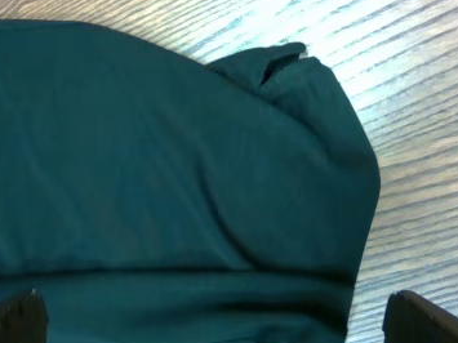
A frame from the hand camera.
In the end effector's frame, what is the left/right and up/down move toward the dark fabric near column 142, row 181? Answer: left by 5.3 cm, then down by 7.0 cm
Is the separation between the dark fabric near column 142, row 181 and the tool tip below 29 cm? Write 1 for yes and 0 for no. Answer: 1
